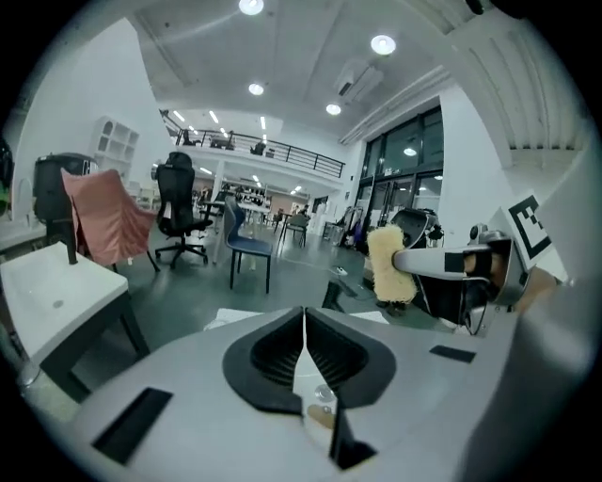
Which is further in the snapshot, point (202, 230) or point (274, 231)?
point (274, 231)

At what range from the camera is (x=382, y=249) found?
165 mm

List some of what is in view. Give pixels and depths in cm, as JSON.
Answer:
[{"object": "sponge", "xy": [389, 265], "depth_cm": 15.7}]

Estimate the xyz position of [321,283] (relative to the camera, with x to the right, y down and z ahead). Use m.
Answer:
(0.260, 0.558, 1.756)

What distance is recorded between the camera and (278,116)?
430.2 cm

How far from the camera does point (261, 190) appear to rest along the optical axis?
5171 millimetres

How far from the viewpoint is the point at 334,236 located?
4.520 meters

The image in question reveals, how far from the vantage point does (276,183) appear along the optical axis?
531.3cm

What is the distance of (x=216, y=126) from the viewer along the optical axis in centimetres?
412.9

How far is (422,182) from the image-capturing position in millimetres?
2539

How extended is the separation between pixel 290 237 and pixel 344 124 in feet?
15.535

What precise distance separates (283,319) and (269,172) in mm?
5748

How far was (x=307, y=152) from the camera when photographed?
16.320 feet

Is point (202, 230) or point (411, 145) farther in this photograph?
point (411, 145)

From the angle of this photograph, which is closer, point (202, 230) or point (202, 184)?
point (202, 230)

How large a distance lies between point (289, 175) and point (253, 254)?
476.5cm

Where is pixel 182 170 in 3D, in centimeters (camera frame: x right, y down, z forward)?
(-105.0, -61.9, 97.5)

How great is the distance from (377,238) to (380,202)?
14.318ft
